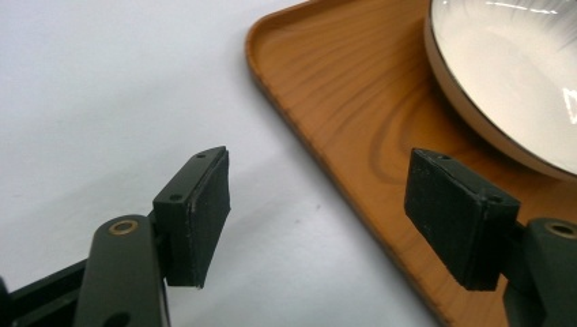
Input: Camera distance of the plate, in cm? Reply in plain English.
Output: Approximately 23.4 cm.
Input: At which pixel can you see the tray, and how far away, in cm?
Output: (354, 102), 18.7 cm
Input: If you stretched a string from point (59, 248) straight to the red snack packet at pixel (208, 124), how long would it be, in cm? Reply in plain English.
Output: The camera can't see the red snack packet from here.
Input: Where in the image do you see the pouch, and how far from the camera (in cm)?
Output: I can't see the pouch here.
